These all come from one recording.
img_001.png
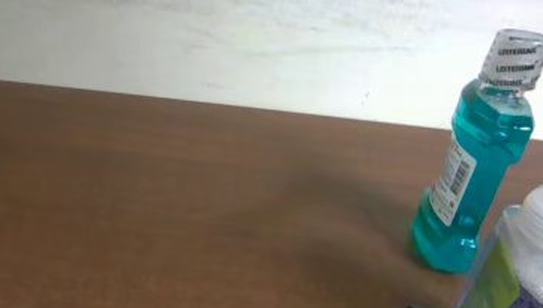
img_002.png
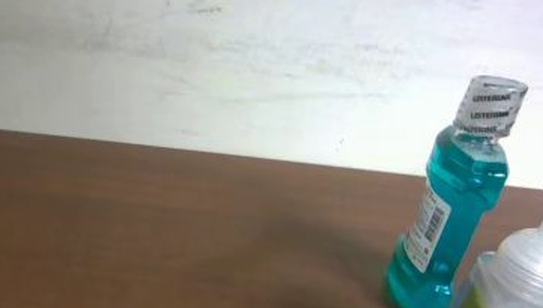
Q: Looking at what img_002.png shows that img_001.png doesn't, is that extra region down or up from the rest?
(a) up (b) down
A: (a) up
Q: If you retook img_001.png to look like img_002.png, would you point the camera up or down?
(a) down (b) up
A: (b) up
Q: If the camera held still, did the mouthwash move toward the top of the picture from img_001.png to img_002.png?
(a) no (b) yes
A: (a) no
